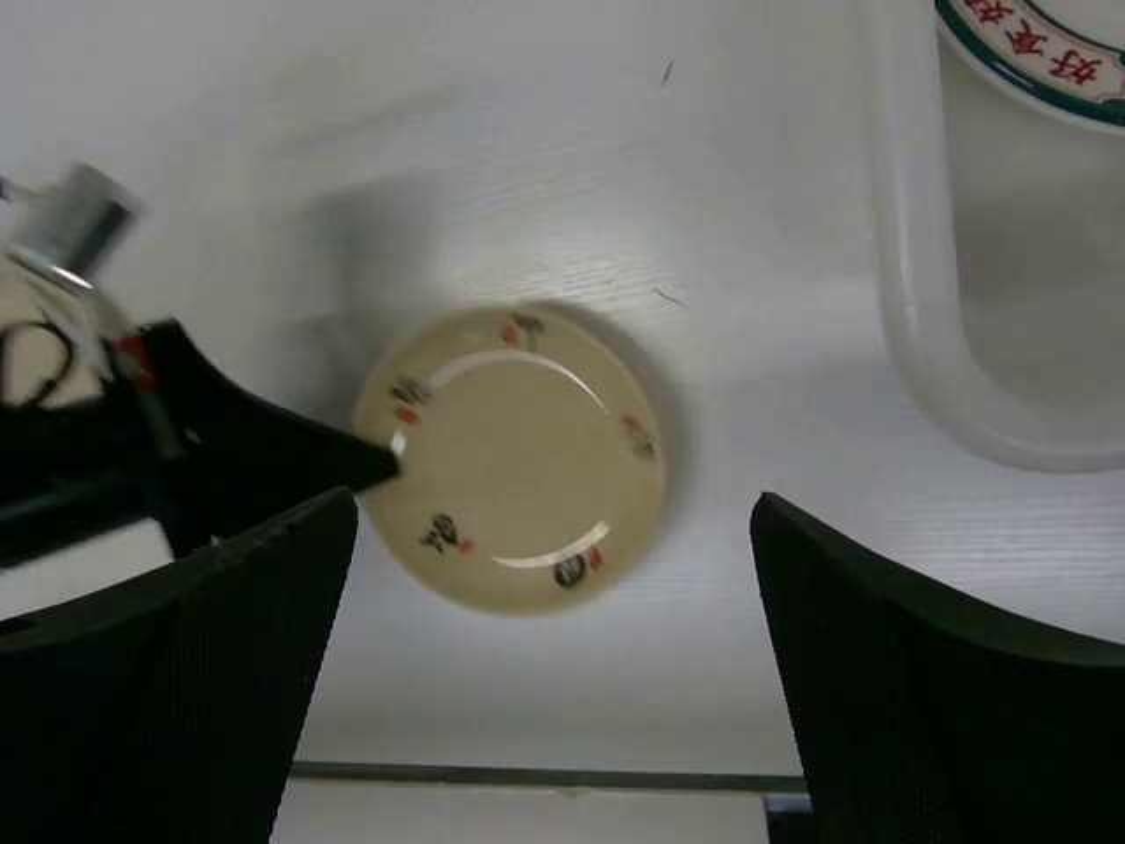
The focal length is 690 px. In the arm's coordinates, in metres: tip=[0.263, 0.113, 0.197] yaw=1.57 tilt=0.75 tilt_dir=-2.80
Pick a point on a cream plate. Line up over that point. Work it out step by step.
Cream plate: pixel (524, 500)
Going straight down, the gripper lands at: (685, 392)
Error right in the picture ≈ -0.076 m
Error up in the picture ≈ -0.055 m
Picture right, in the arm's axes = (cos(yaw), sin(yaw)) = (cos(1.57), sin(1.57)) = (0.001, 1.000)
Picture up, in the arm's axes = (-sin(yaw), cos(yaw)) = (-1.000, 0.001)
Move = error right · picture right + error up · picture up = -0.076 · (0.001, 1.000) + (-0.055) · (-1.000, 0.001) = (0.055, -0.076) m
Target = tip + move = (0.263, 0.113) + (0.055, -0.076) = (0.318, 0.037) m
Distance to move = √(0.055² + (-0.076)²) = 0.094 m
Lined up to begin with (within 0.02 m)? 0.094 ≥ 0.02, so no
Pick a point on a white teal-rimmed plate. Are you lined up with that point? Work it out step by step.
White teal-rimmed plate: pixel (1048, 51)
Going straight down, the gripper lands at: (685, 392)
Error right in the picture ≈ 0.127 m
Error up in the picture ≈ 0.128 m
Picture right, in the arm's axes = (cos(yaw), sin(yaw)) = (cos(1.57), sin(1.57)) = (0.001, 1.000)
Picture up, in the arm's axes = (-sin(yaw), cos(yaw)) = (-1.000, 0.001)
Move = error right · picture right + error up · picture up = 0.127 · (0.001, 1.000) + 0.128 · (-1.000, 0.001) = (-0.128, 0.127) m
Target = tip + move = (0.263, 0.113) + (-0.128, 0.127) = (0.135, 0.240) m
Distance to move = √((-0.128)² + 0.127²) = 0.180 m
Lined up (within 0.02 m)? 0.180 ≥ 0.02, so no
